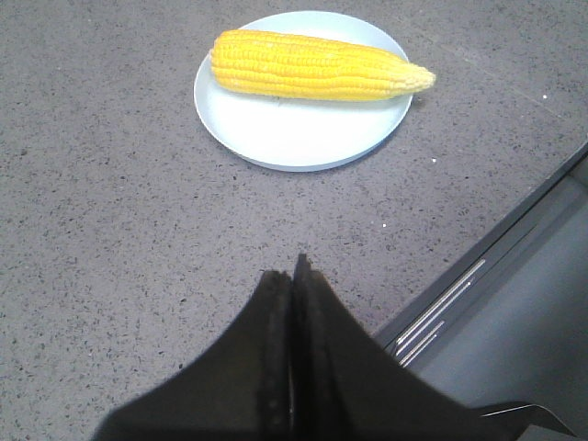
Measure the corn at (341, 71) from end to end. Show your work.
Physical span: about 17.9 cm
Edge pixels: (211, 57), (434, 81)
Span in the image = sqrt((434 - 211)^2 + (81 - 57)^2) = 224 px
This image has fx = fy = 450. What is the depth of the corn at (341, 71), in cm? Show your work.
Distance from the camera = focal length * physical span / span in the image = 450 * 17.9 / 224 = 36.0 cm
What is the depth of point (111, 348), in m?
0.286
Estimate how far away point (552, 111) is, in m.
0.369
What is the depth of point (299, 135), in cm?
36.7
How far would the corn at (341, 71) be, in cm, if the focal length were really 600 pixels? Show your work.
Distance from the camera = focal length * physical span / span in the image = 600 * 17.9 / 224 = 47.9 cm
